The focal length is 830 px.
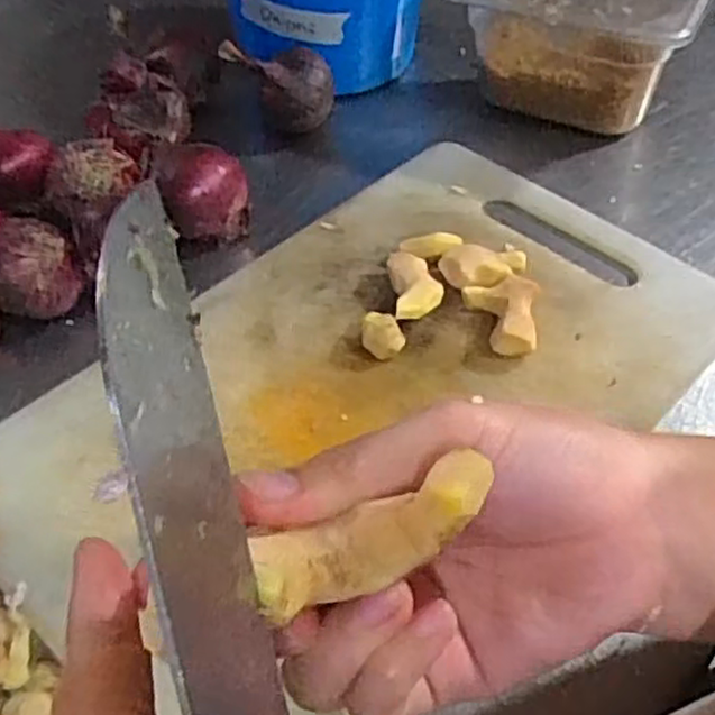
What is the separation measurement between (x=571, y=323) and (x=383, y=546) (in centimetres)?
32.0

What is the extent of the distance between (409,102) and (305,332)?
264 millimetres

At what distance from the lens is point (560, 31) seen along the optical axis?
22.11 inches

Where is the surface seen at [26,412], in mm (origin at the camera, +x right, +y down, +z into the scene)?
(-172, 29, 449)

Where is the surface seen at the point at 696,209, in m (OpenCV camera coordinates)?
(0.235, -0.102, 0.553)

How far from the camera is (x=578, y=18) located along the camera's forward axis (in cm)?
54.3

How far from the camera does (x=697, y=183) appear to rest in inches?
22.53

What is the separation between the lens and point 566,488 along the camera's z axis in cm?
20.3

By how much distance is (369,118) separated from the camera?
2.103 feet

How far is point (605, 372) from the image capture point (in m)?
0.451

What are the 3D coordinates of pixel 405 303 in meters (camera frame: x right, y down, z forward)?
(0.029, -0.030, 0.462)

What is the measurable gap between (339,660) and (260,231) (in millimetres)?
410

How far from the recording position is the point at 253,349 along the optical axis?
1.563ft

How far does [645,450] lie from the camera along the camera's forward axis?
0.722ft

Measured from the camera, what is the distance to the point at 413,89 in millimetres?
669

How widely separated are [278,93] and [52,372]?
249mm
